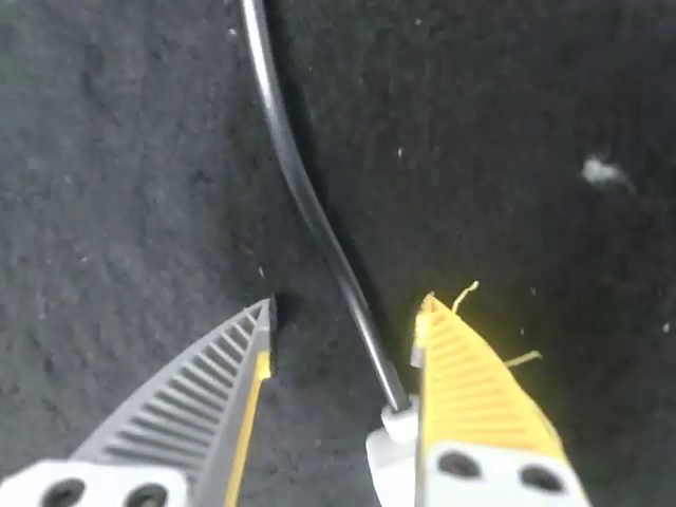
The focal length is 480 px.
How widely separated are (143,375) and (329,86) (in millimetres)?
90

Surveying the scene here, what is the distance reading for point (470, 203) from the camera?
0.392 feet

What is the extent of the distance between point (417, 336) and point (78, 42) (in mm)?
104

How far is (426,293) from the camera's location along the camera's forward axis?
126 mm

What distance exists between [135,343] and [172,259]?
2.6cm

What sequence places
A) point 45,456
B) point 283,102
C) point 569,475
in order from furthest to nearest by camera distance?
point 45,456, point 283,102, point 569,475

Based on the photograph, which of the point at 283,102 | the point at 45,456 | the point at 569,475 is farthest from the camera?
the point at 45,456

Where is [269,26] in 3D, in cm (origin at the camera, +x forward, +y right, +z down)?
(10.9, -1.2, -5.0)

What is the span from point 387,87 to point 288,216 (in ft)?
0.13

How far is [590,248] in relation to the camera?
12.2 cm

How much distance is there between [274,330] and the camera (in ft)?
0.40

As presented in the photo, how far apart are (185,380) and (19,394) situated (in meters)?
0.07

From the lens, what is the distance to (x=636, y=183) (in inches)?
4.65

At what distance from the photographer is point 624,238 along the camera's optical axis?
122 millimetres

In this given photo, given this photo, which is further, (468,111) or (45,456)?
(45,456)

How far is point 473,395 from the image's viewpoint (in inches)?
3.61

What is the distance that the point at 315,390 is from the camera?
0.13 meters

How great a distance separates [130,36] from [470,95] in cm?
7.9

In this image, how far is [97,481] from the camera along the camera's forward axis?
69mm

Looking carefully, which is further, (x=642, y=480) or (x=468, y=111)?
(x=642, y=480)

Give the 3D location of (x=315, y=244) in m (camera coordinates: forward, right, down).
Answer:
(0.122, -0.002, -0.001)

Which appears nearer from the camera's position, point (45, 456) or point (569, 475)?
point (569, 475)

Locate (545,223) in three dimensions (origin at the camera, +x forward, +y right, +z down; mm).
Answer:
(121, 55, -6)
